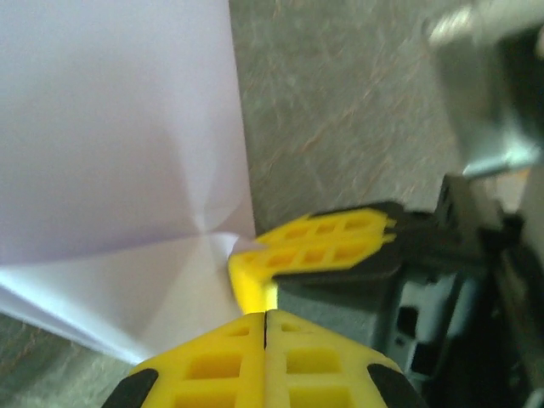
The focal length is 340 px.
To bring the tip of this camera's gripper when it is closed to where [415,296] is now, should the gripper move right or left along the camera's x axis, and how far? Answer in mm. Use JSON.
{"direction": "right", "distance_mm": 39}

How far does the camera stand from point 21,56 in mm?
91

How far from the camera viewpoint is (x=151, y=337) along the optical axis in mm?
116

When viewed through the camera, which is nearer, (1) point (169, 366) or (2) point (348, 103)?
(1) point (169, 366)

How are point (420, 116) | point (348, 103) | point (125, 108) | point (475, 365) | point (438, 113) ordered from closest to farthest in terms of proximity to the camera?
point (475, 365), point (125, 108), point (348, 103), point (420, 116), point (438, 113)

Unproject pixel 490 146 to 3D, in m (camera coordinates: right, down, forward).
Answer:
(0.049, -0.013, 0.073)

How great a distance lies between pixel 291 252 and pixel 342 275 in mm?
27

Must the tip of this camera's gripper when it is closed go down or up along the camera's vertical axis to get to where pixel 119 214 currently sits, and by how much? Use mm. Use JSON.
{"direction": "up", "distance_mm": 32}

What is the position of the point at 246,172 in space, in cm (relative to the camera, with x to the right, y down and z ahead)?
(-0.9, -1.4, 14.6)

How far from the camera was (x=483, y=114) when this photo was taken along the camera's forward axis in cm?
7.2

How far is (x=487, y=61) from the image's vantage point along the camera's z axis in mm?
67

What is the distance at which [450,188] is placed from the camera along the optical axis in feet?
0.420

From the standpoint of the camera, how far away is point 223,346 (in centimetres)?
7.2

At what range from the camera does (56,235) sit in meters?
0.096

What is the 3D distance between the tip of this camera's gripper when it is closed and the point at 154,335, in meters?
0.048

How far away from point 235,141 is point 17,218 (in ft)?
0.264

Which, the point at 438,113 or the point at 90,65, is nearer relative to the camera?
the point at 90,65

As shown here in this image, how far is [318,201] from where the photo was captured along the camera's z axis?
0.180 metres

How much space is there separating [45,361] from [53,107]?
0.239ft

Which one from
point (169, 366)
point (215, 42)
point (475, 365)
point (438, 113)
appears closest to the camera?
point (169, 366)

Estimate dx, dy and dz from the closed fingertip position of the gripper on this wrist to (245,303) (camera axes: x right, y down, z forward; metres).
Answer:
(-0.010, 0.002, 0.030)

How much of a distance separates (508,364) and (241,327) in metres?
0.062

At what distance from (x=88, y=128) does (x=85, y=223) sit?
0.029 meters

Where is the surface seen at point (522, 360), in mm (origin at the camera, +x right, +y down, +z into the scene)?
(55, 33, 71)

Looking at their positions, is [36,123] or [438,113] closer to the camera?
[36,123]

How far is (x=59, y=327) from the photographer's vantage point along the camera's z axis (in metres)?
0.096

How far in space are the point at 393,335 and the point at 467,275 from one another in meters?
0.026
